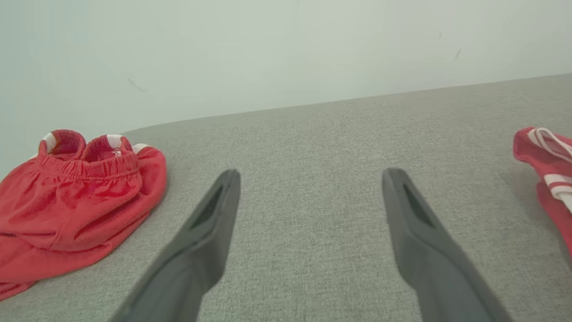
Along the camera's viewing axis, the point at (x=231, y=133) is 428 mm out.
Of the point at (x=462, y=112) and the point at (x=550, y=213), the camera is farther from the point at (x=462, y=112).
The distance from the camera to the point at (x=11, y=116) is 685 mm.
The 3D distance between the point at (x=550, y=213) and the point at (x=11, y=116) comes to 845 mm.
